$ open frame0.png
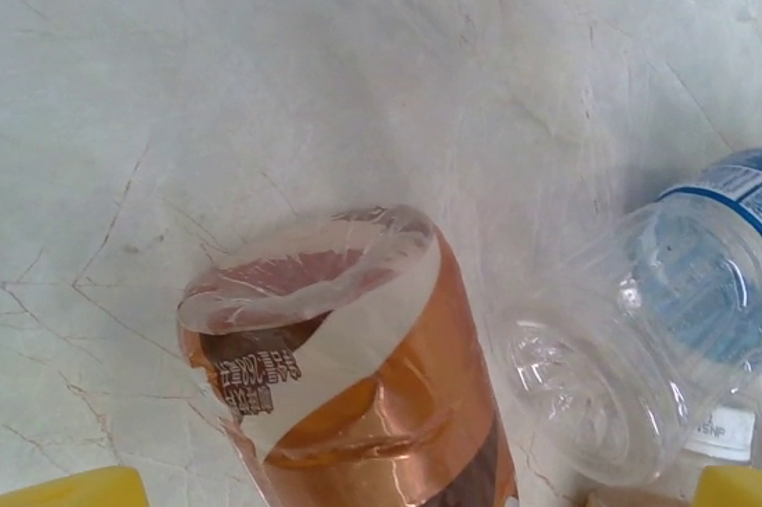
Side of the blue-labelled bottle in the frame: right.
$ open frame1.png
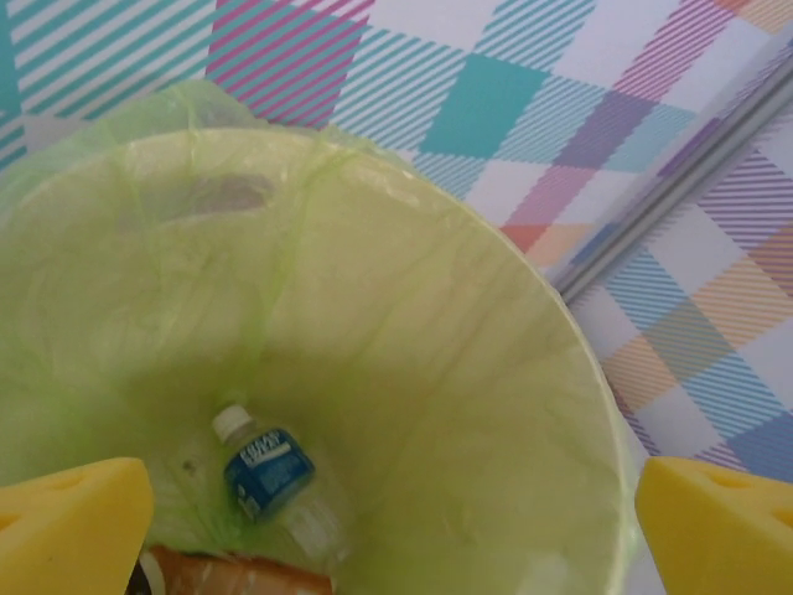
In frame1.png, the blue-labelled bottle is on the left.
